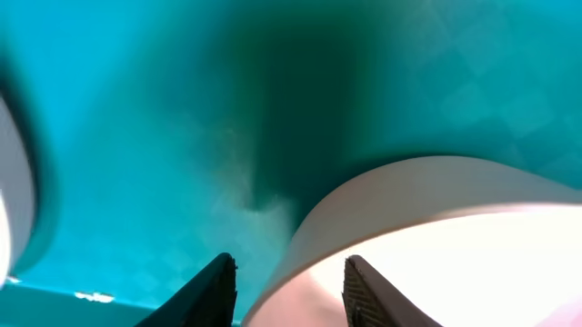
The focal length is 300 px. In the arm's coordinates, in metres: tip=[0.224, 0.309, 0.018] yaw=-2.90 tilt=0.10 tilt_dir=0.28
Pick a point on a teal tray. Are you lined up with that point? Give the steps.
Teal tray: pixel (136, 108)
Spot straight below the gripper: (294, 226)
Error right in the picture ≈ -0.057 m
Error up in the picture ≈ 0.045 m
Picture right, in the arm's axes = (cos(yaw), sin(yaw)) = (cos(-2.90), sin(-2.90)) = (-0.971, -0.239)
Picture up, in the arm's axes = (-sin(yaw), cos(yaw)) = (0.239, -0.971)
Move = error right × picture right + error up × picture up = -0.057 × (-0.971, -0.239) + 0.045 × (0.239, -0.971) = (0.066, -0.030) m
Target = tip + move = (0.224, 0.309) + (0.066, -0.030) = (0.290, 0.279) m
Length of the move = √(0.066² + (-0.030)²) = 0.072 m
Lined up (within 0.02 m)? 0.072 ≥ 0.02, so no
